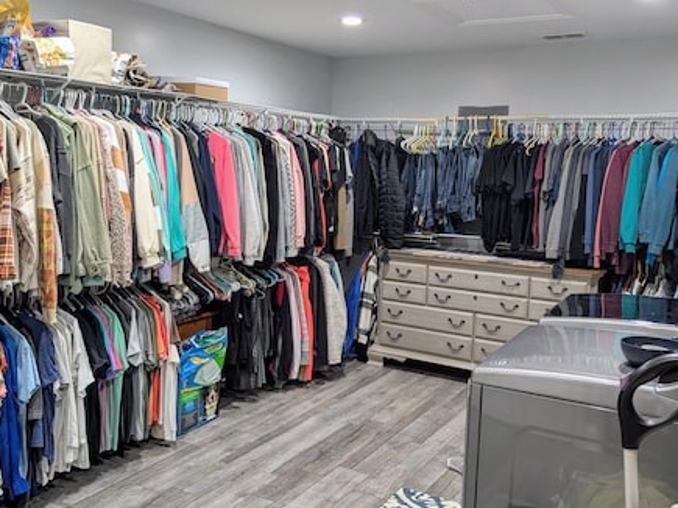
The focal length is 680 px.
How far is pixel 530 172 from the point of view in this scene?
4671mm

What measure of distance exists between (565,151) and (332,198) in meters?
1.55

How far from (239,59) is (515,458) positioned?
3851 millimetres

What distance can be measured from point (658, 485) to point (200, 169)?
2.67m

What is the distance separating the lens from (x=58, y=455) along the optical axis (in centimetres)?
292

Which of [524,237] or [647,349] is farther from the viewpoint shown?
[524,237]

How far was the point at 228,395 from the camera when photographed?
4.30 meters

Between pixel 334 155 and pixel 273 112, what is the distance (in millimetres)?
506

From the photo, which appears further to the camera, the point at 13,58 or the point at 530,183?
the point at 530,183

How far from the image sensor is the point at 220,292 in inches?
153

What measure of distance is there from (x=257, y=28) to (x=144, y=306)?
221cm

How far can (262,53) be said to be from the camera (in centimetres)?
503

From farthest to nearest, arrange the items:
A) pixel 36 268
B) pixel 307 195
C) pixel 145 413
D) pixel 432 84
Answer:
1. pixel 432 84
2. pixel 307 195
3. pixel 145 413
4. pixel 36 268

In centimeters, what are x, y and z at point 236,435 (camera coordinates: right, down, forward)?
(-57, 100, 371)

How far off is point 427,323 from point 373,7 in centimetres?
227

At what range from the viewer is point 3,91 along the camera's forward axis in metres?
3.00

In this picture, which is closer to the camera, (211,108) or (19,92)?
(19,92)

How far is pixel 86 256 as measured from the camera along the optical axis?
112 inches

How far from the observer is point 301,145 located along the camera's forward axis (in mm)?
4336

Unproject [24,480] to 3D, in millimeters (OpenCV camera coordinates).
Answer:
(-1322, 955, 2738)

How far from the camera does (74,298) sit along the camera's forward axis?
3.16m

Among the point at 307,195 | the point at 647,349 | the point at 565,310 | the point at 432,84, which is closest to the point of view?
the point at 647,349

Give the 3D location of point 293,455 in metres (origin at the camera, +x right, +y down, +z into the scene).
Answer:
(-0.24, 1.05, 3.51)
